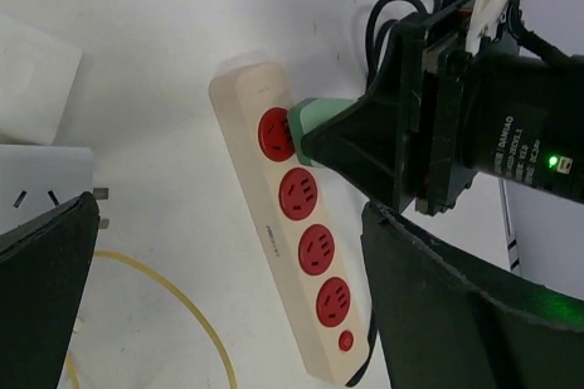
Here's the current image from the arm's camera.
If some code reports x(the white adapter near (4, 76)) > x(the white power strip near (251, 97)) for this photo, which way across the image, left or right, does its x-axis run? left
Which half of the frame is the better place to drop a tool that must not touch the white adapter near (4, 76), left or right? right
